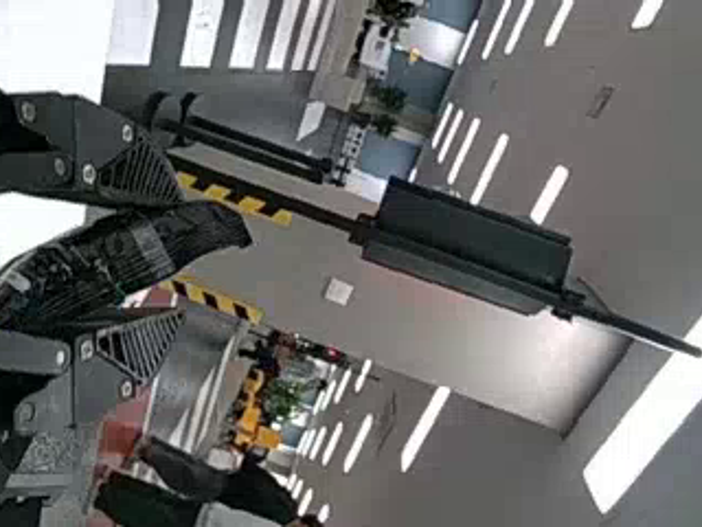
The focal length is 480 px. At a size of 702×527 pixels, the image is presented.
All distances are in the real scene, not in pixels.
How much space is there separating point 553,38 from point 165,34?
525.9 cm

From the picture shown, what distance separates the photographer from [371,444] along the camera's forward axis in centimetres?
546.2

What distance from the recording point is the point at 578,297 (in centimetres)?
166.3

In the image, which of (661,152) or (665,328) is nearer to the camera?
(665,328)

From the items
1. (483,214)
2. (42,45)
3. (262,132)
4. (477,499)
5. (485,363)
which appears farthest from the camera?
(262,132)

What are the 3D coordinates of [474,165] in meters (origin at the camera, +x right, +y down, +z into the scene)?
(1.824, -1.448, 7.071)

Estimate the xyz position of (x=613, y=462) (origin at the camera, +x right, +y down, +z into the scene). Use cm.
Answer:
(124.1, 94.4, 227.8)

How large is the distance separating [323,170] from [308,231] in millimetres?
347

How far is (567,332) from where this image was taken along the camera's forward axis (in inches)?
99.48

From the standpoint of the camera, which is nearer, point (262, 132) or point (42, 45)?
point (42, 45)

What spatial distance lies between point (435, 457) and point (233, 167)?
3.301 meters

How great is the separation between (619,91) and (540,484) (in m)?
2.922

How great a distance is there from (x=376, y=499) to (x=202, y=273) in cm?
404.1

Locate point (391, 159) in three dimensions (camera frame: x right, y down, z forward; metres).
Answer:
(1.049, -2.739, 12.486)

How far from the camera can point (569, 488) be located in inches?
99.90

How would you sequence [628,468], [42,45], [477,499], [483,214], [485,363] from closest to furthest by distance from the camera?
[42,45]
[483,214]
[628,468]
[485,363]
[477,499]

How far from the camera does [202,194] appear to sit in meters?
2.397

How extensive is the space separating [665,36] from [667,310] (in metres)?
2.142

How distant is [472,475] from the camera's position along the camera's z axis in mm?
3655

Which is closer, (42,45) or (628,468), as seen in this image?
(42,45)

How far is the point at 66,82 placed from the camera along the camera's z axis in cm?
48.1

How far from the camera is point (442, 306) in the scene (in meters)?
2.527

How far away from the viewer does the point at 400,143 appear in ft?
40.675
